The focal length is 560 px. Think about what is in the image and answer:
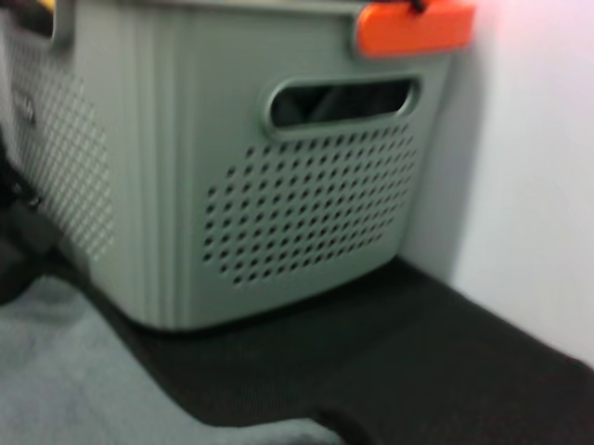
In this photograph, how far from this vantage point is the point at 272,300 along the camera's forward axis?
14.14 inches

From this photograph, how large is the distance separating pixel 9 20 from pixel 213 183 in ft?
0.615

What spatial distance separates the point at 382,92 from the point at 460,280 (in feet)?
0.513

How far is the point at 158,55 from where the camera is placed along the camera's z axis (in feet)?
0.829

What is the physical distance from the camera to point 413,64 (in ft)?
1.017

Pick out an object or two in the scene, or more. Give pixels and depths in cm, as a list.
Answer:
- white wall [528, 185]: 34.3 cm
- box [279, 185]: 30.8 cm

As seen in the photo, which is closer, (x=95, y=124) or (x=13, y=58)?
(x=95, y=124)

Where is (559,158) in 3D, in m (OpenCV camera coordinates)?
(0.146, -0.037, 0.325)

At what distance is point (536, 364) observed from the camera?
349mm

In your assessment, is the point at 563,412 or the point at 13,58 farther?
the point at 13,58

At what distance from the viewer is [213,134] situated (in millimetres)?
274

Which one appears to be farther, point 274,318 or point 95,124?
point 274,318

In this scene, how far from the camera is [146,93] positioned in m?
0.266

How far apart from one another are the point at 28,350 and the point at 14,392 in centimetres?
3.3

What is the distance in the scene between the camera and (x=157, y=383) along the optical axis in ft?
1.014

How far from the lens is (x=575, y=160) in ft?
1.044

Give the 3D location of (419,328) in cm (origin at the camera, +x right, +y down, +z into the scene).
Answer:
(7.6, 6.9, 36.9)

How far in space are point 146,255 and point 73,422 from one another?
0.092m
